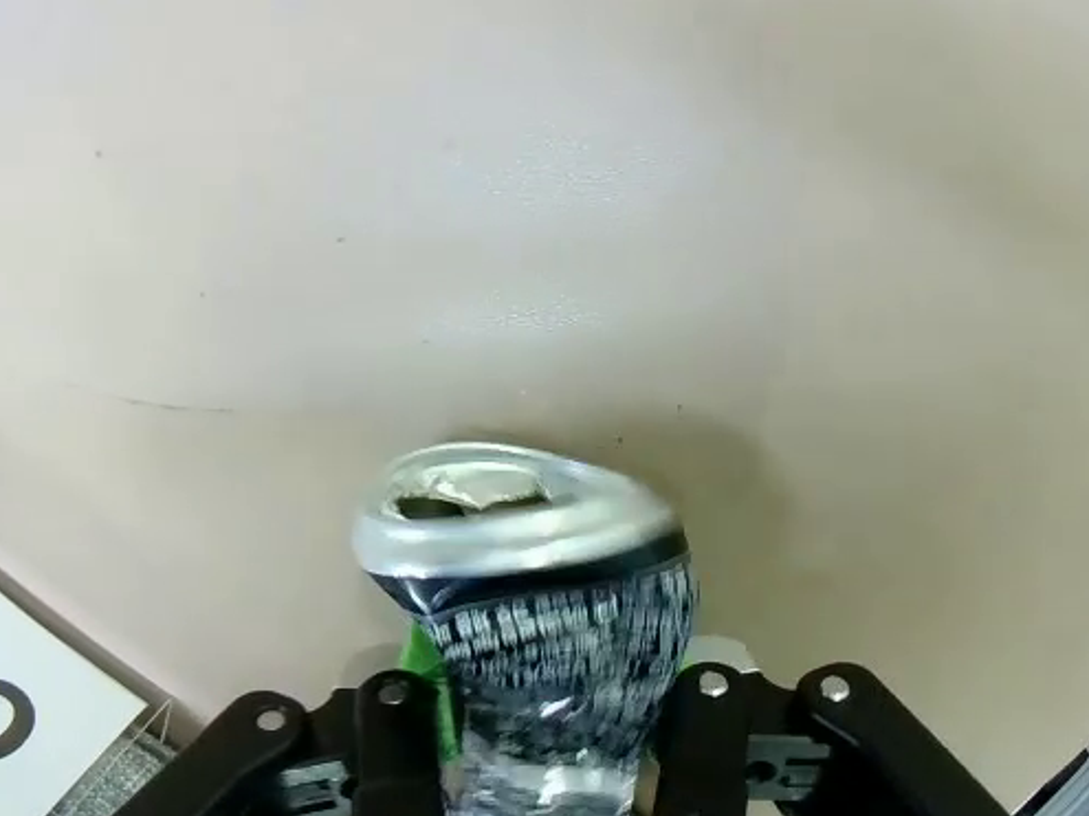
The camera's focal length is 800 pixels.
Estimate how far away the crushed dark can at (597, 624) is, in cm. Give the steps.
Physical size ≈ 3.7 cm
Opposite edges: (448, 673), (695, 593)
Apparent size = sqrt((695 - 448)^2 + (673 - 593)^2) = 260 px
Distance from the camera = focal length * physical size / apparent size = 800 * 3.7 / 260 = 11.4 cm
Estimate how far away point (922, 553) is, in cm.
14.2
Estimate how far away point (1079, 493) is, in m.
0.129
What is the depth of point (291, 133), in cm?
14.9
